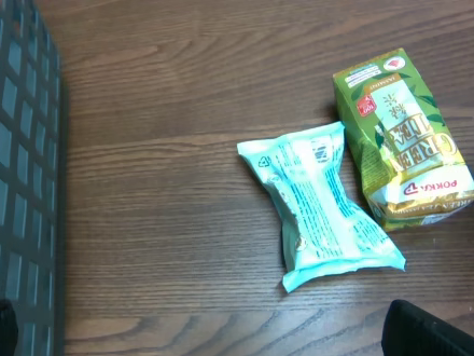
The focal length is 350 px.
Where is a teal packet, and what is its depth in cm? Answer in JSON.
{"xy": [336, 243], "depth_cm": 23.7}
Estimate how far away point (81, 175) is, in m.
0.34
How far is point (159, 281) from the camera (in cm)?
28.3
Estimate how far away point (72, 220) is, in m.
0.32
